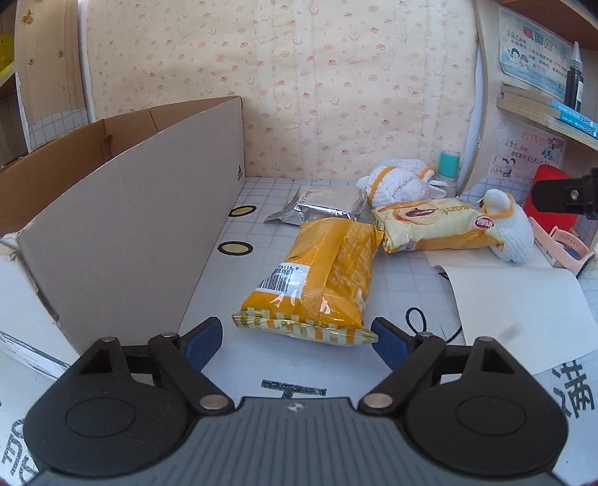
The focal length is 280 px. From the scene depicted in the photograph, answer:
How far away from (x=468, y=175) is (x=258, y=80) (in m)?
0.304

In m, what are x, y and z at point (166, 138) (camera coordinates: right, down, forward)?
(-0.075, -0.067, 0.140)

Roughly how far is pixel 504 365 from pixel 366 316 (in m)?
0.119

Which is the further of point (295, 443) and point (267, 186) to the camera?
point (267, 186)

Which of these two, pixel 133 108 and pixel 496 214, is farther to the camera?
pixel 133 108

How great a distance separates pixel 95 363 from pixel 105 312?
30 mm

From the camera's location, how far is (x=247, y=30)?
0.255m

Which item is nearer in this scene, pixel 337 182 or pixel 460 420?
pixel 460 420

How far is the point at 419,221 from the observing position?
0.205 metres

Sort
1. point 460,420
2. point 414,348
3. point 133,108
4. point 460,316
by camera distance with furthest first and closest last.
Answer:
1. point 133,108
2. point 460,316
3. point 414,348
4. point 460,420

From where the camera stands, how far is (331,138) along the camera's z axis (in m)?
0.339

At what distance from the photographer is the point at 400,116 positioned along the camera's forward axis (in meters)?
0.303

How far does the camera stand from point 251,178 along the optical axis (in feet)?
1.253

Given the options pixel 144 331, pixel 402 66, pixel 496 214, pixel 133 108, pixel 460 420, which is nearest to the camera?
pixel 460 420

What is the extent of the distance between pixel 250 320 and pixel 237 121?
0.244 m

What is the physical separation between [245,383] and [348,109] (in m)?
0.316

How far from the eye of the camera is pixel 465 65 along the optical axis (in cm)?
23.6

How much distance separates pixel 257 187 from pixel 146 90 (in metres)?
0.229

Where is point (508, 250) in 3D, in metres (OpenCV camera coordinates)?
(0.202, -0.003, 0.206)

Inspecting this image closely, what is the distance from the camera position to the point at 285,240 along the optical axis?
10.14 inches

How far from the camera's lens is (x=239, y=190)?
1.106 feet

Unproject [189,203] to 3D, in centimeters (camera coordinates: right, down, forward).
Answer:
(-7.6, -3.6, 18.9)

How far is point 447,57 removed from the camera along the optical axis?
238 mm
